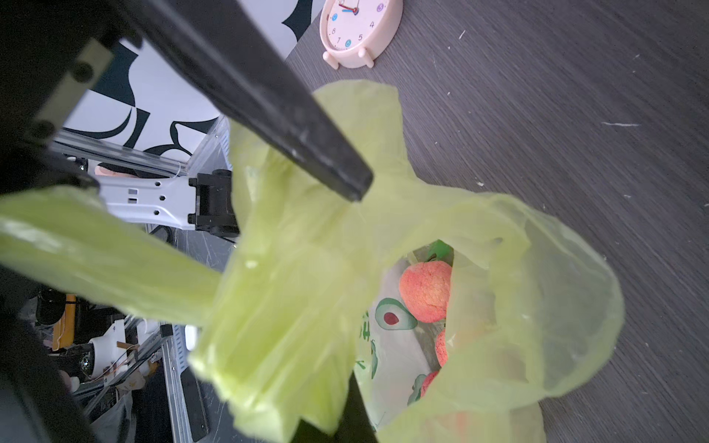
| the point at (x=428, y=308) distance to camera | 24.5 centimeters |
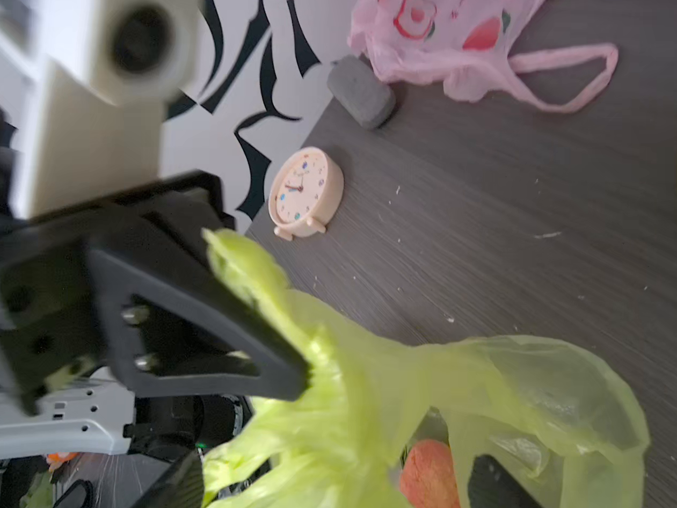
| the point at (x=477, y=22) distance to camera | 44.6 centimeters |
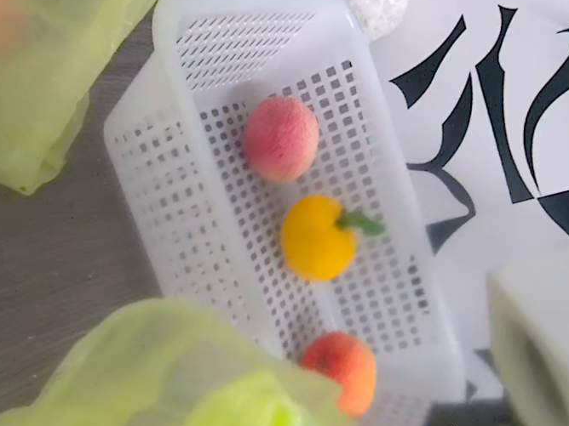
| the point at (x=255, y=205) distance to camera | 49.3 centimeters |
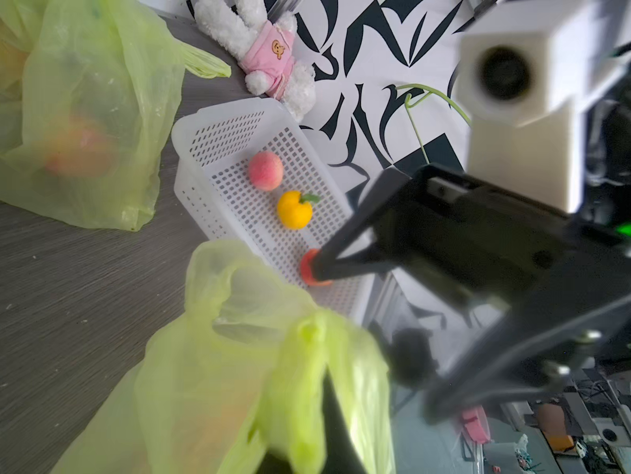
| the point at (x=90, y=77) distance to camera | 19.7 centimeters |
